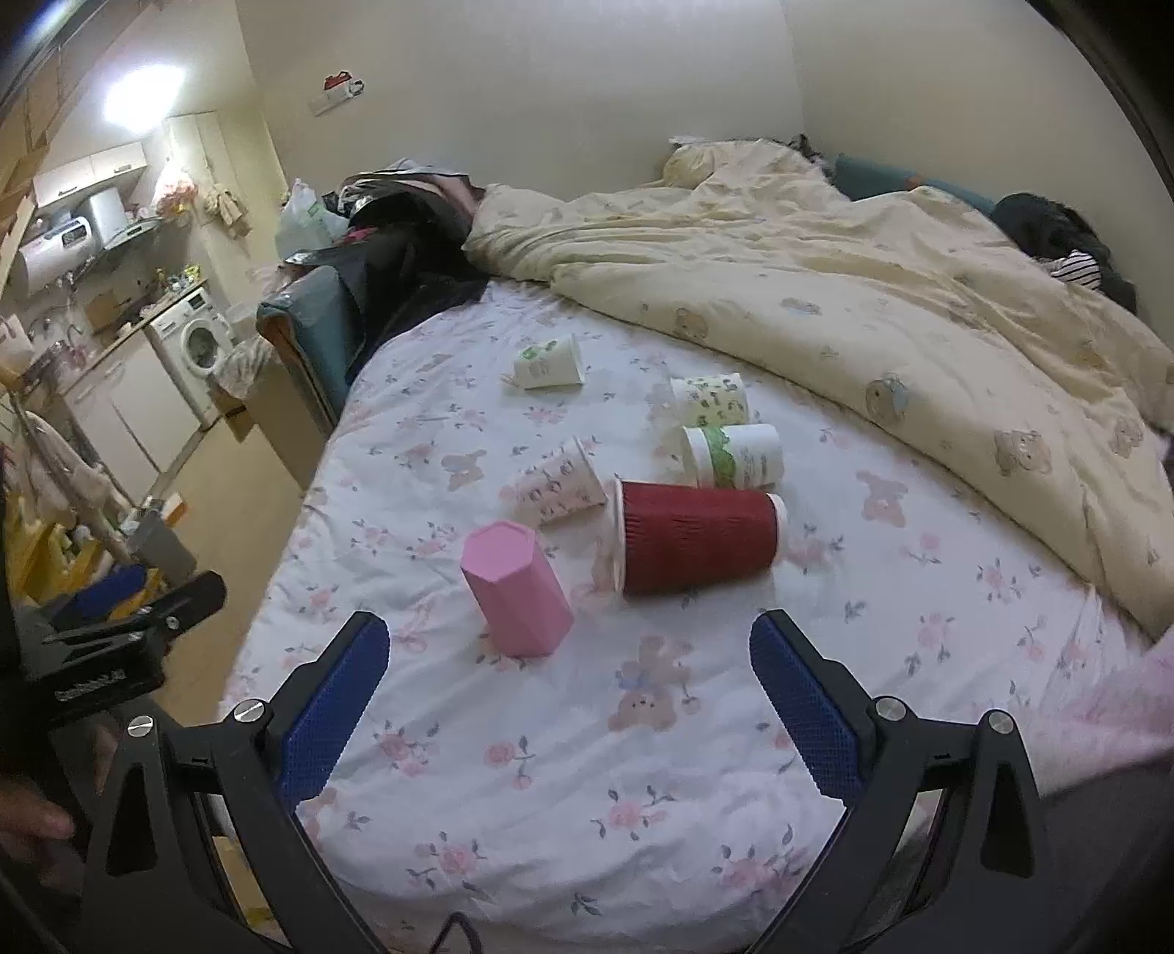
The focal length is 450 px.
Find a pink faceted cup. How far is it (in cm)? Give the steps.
Location: (514, 596)
Edge pixels: (479, 606), (556, 574)
Size in the image = √((556 − 479)² + (606 − 574)²) = 83 px
Actual size ≈ 5.5 cm
Depth = focal length × actual size / size in the image = 450 × 5.5 / 83 = 29.8 cm
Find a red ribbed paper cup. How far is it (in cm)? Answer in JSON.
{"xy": [698, 540], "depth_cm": 30.1}
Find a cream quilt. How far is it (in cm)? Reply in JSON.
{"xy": [844, 294], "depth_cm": 49.7}
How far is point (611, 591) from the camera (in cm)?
34.9
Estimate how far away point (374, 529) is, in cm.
44.1
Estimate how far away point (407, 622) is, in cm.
35.5
